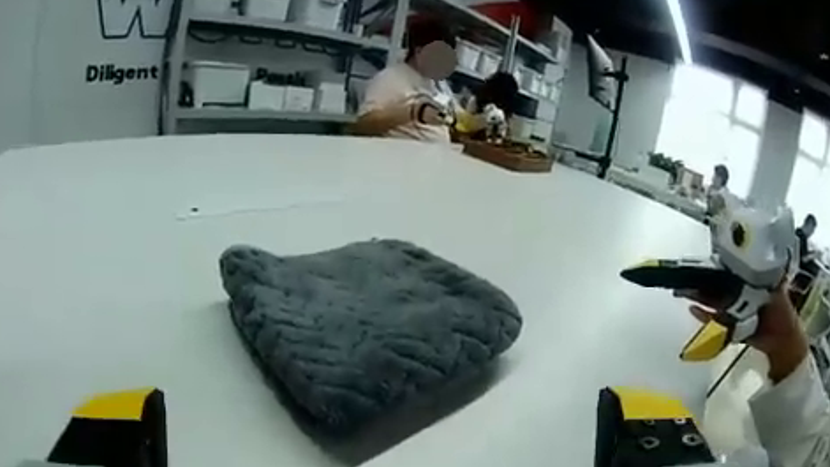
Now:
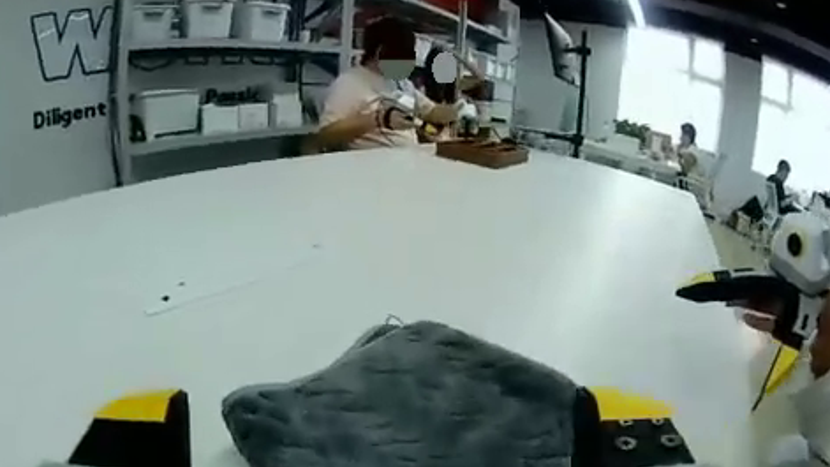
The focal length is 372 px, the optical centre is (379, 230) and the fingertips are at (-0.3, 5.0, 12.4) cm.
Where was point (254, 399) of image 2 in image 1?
[245, 251]
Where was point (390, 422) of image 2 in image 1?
[345, 286]
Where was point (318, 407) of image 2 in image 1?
[291, 269]
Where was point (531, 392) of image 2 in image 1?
[468, 293]
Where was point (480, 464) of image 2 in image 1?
[408, 323]
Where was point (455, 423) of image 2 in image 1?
[398, 297]
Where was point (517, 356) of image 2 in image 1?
[463, 270]
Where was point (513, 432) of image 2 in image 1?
[442, 311]
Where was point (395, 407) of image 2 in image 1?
[352, 279]
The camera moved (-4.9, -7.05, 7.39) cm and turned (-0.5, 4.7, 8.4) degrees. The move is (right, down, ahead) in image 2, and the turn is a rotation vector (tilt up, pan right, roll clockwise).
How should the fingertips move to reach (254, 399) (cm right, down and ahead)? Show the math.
In image 1: (245, 251)
Lens distortion: too large to triangulate
Depth by eye ≈ 19.7 cm
Right of the camera ≈ -7.5 cm
Down from the camera ≈ 10.0 cm
From the fingertips = (right, down, depth) − fingertips = (-7.5, 10.0, 19.7) − (-0.3, 5.0, 12.4) = (-7.2, 5.0, 7.3) cm
Would closing now pinch that exact spot? no
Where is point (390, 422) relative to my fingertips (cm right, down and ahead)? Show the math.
In image 1: (345, 286)
Lens distortion: too large to triangulate
Depth by eye ≈ 20.4 cm
Right of the camera ≈ 0.7 cm
Down from the camera ≈ 11.6 cm
From the fingertips = (right, down, depth) − fingertips = (0.7, 11.6, 20.4) − (-0.3, 5.0, 12.4) = (1.0, 6.6, 8.0) cm
Would closing now pinch that exact spot? no
